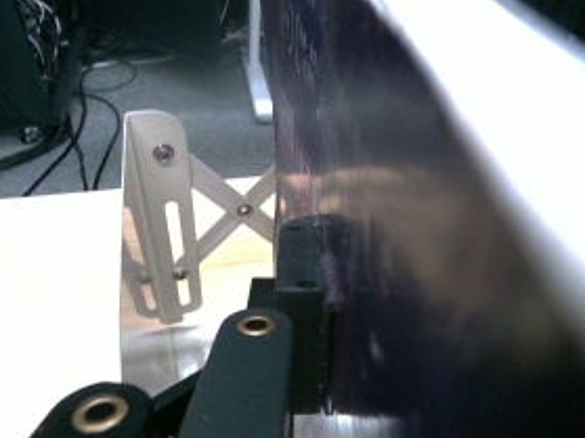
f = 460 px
[INFO] straight-line distance point (22, 158) to the rack @ (162, 229): 129 cm
[INFO] camera range to point (227, 225): 26 cm
[INFO] viewer distance to the rack @ (162, 229): 23 cm
[INFO] nearest pick (point (22, 158), point (214, 66)): Point (22, 158)
[INFO] closer to viewer point (5, 277) vs point (26, 380): Point (26, 380)
